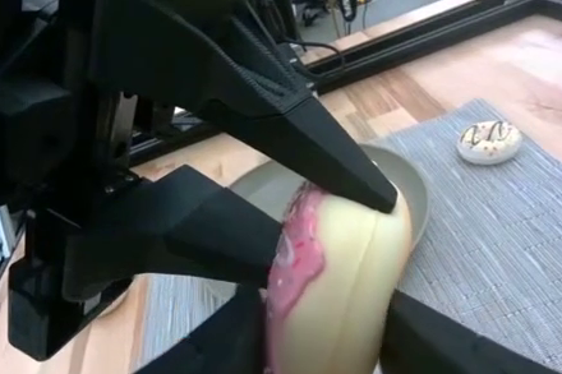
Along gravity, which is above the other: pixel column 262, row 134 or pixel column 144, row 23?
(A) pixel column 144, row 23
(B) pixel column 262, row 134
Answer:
(A)
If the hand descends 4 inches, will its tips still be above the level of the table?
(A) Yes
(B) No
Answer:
(A)
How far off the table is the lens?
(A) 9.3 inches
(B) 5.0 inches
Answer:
(A)
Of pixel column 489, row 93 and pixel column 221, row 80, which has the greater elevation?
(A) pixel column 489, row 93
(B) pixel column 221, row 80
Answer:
(B)
